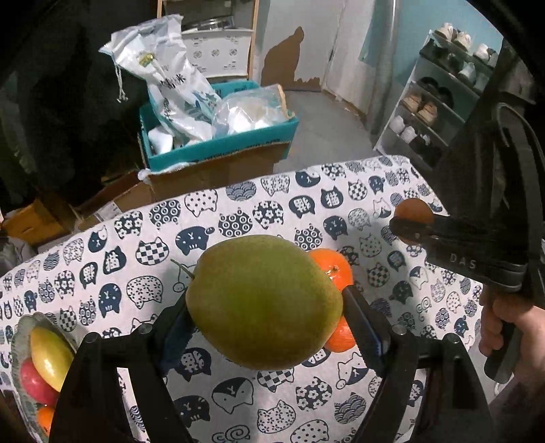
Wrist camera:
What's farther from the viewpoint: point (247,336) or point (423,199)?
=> point (423,199)
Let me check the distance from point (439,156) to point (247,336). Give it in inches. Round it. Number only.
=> 46
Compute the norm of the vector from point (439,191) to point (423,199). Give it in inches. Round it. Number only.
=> 20
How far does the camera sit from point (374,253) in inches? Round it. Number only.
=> 11
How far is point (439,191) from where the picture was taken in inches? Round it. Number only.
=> 26
